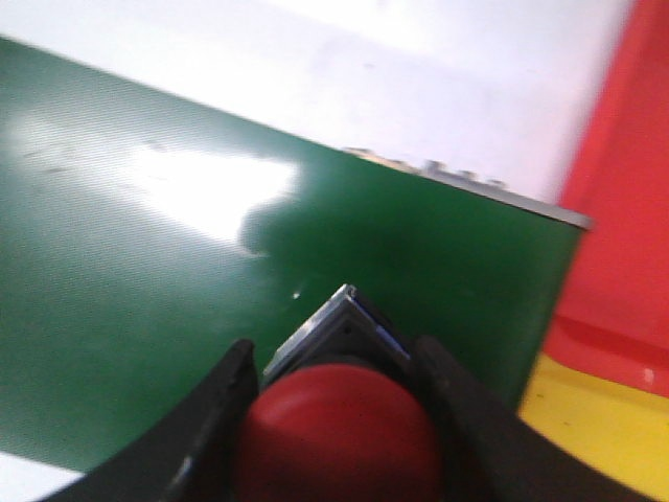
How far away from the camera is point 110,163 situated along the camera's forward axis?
19.5 cm

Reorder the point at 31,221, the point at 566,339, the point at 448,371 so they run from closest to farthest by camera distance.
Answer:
the point at 448,371 < the point at 31,221 < the point at 566,339

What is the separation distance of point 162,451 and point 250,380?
0.03 metres

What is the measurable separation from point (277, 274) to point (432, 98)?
0.457 ft

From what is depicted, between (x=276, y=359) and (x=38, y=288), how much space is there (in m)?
0.11

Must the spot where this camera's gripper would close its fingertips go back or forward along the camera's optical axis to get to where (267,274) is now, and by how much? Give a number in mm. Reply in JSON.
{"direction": "forward", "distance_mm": 85}

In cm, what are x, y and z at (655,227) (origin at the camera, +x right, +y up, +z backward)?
(17.8, 0.6, -28.4)

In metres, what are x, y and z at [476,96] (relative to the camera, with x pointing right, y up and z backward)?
(0.078, 0.077, -0.279)

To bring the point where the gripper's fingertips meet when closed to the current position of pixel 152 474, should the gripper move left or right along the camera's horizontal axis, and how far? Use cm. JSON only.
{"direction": "left", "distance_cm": 2.6}

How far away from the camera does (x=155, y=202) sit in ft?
0.65

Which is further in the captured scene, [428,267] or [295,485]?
[428,267]

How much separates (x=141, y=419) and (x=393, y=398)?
14.5 centimetres

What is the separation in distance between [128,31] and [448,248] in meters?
0.20

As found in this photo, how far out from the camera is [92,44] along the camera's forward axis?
264 mm

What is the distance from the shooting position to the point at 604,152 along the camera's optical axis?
28.1 centimetres

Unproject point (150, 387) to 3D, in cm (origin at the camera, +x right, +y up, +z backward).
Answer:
(-6.9, -5.7, -19.9)

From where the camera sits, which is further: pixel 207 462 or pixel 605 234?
pixel 605 234

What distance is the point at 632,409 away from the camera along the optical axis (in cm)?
28.4

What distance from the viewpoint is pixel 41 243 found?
0.638 feet

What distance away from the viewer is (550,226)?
21.1 cm

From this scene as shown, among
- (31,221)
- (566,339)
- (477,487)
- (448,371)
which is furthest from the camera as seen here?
(566,339)

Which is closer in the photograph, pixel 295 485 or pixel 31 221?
pixel 295 485

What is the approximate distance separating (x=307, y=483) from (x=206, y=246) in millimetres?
130

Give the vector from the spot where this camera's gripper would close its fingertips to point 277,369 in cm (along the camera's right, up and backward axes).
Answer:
(-1.7, -0.2, -1.8)

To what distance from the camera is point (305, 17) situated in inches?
10.73

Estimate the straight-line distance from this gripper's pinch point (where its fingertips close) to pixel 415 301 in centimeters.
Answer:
9.6

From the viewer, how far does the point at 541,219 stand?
211mm
